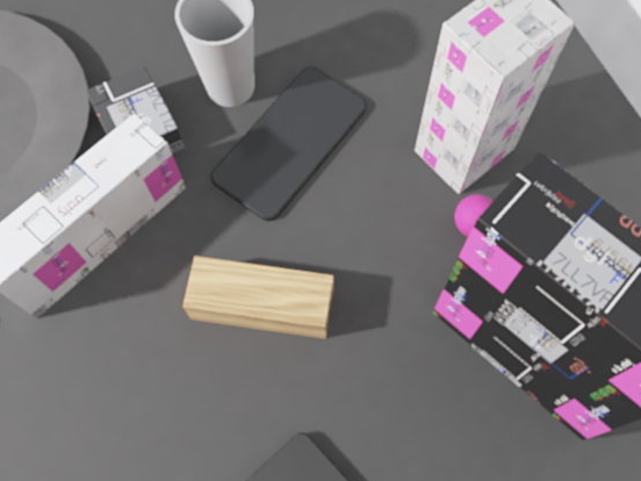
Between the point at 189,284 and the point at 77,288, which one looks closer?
the point at 189,284

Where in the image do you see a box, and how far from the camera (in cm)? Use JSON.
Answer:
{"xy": [79, 217], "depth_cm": 60.8}

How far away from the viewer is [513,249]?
45.6cm

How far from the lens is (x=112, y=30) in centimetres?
77.7

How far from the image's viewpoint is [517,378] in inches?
24.73

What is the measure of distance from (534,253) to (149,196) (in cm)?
35.9

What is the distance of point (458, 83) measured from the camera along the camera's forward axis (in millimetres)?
577

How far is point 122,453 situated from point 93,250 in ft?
0.566

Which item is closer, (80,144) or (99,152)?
(99,152)

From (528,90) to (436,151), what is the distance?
11.7cm

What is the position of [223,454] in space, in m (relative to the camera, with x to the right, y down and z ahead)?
(-0.079, 0.176, 0.626)

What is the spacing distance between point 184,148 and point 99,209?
13.2cm

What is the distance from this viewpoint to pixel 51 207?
2.001 feet

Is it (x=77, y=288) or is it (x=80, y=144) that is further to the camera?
(x=80, y=144)

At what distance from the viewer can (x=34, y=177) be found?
70.4cm

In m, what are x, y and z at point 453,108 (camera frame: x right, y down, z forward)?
(0.109, -0.108, 0.609)

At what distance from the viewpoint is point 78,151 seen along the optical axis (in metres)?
0.728

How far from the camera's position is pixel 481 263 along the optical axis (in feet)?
1.665

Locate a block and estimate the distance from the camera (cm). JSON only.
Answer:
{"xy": [259, 296], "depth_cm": 63.2}

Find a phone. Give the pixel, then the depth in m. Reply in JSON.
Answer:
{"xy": [288, 143], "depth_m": 0.719}
